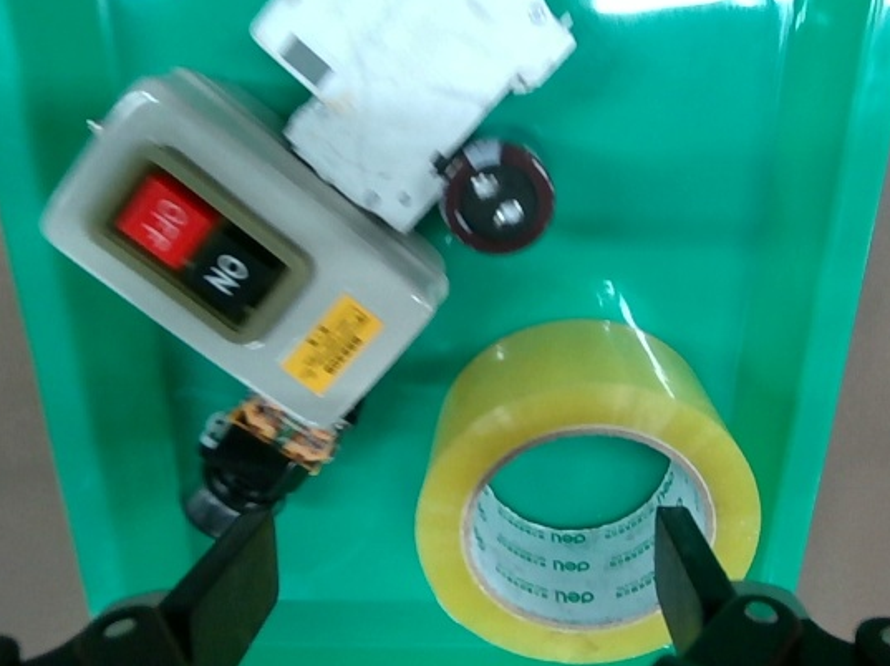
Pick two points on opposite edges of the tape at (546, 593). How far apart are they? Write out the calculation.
Physical size ≈ 10.9 cm
Edges: (430, 584), (716, 413)
Size in the image = √((716 - 430)² + (584 - 413)²) = 333 px
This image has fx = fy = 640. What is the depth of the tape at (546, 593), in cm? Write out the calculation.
Distance = focal length × physical size / size in the image = 640 × 10.9 / 333 = 20.9 cm
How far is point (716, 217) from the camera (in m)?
0.222
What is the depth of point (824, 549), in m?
0.271
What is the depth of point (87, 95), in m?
0.195
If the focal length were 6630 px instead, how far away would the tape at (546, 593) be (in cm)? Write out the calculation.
Distance = focal length × physical size / size in the image = 6630 × 10.9 / 333 = 217.0 cm
